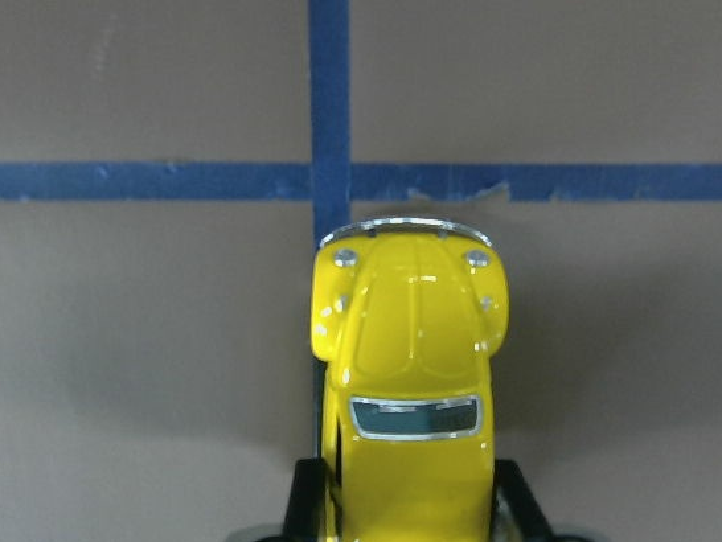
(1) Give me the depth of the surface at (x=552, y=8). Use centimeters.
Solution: It's roughly 15 centimeters from the lens.
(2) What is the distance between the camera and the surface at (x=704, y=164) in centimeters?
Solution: Estimated at 16 centimeters.
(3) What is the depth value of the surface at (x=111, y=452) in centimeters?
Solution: Around 17 centimeters.
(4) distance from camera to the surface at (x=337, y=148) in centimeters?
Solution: Depth: 16 centimeters.
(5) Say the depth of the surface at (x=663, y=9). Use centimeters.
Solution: Close to 15 centimeters.
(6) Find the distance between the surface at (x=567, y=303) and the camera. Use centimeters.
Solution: Maybe 17 centimeters.
